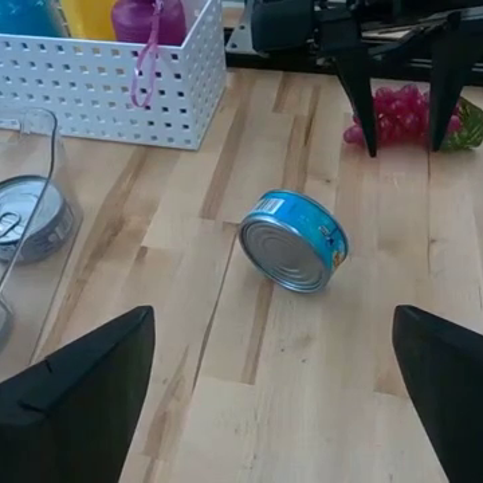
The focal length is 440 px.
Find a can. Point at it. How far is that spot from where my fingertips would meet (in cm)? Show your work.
Where the fingertips would meet: pixel (277, 321), depth ≈ 11.0 cm
Can: pixel (294, 242), depth ≈ 32.0 cm
Forward = object depth - fingertip depth = 32.0 - 11.0 = 21.0 cm
Right of the fingertips ≈ 3.2 cm
Down from the fingertips ≈ -2.1 cm
Straight-line distance = √(forward² + right² + down²) = √(21.0² + 3.2² + (-2.1)²) = 21.3 cm
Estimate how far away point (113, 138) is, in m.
0.507
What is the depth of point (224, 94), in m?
0.562
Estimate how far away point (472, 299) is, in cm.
36.1
